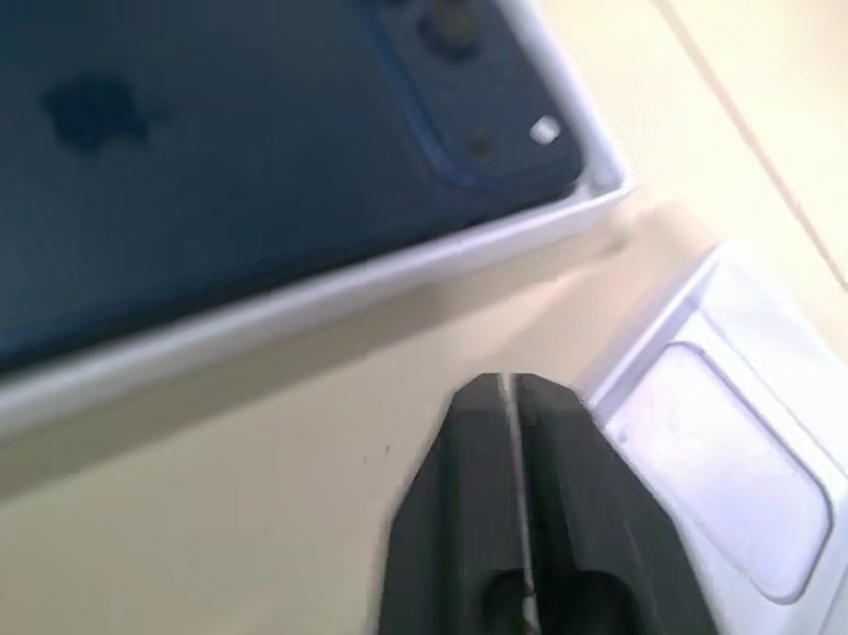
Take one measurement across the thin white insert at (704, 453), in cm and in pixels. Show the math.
Real span ≈ 7.2 cm
Opposite edges: (641, 384), (810, 568)
Apparent span = √((810 - 641)² + (568 - 384)²) = 250 px
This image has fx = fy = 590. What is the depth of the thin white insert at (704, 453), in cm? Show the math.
Distance = focal length · real span / apparent span = 590 · 7.2 / 250 = 17.0 cm
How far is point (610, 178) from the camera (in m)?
0.182
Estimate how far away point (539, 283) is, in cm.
16.4
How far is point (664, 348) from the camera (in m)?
0.167
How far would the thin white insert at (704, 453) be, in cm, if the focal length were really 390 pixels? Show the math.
Distance = focal length · real span / apparent span = 390 · 7.2 / 250 = 11.2 cm
